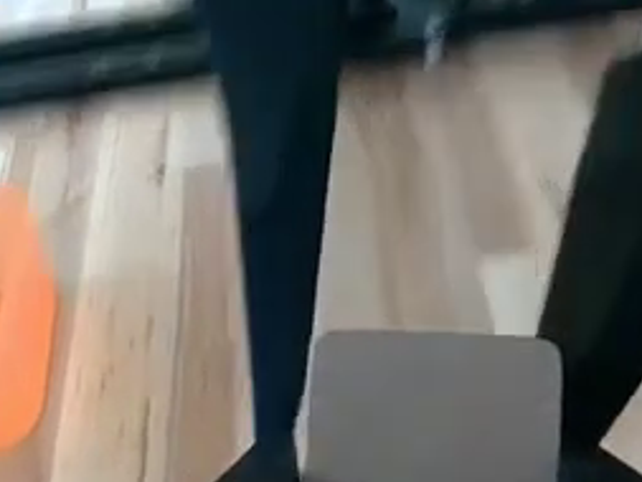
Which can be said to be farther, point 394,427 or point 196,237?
point 196,237

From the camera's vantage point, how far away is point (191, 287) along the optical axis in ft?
1.503

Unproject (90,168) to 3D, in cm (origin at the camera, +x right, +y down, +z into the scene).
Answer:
(-14.9, -4.5, 54.4)

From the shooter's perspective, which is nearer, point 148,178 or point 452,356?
point 452,356

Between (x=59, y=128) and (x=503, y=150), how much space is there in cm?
30.0

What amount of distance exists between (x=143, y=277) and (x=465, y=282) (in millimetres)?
180

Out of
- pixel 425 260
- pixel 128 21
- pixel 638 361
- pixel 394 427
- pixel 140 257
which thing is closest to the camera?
pixel 394 427

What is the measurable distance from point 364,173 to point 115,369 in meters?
0.188

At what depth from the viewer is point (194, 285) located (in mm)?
458

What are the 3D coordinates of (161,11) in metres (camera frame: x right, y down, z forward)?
(-0.120, -0.170, 0.642)

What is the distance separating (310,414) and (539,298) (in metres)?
0.348

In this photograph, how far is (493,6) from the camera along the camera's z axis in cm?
57.7

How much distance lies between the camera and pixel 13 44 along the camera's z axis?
25.01 inches

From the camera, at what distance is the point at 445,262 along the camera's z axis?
0.445 meters

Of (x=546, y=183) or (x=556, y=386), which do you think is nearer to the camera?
(x=556, y=386)

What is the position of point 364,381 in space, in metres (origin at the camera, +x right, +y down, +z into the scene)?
(0.005, 0.016, 0.091)

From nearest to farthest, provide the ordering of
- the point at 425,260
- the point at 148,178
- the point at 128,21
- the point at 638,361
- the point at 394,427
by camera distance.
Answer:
the point at 394,427, the point at 638,361, the point at 425,260, the point at 148,178, the point at 128,21

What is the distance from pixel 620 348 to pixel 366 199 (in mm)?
380

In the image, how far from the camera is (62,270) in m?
0.481

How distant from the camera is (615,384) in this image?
113 mm

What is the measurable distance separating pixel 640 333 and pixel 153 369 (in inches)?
13.41

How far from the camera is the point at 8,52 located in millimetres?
633

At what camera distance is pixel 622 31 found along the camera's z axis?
1.868 feet
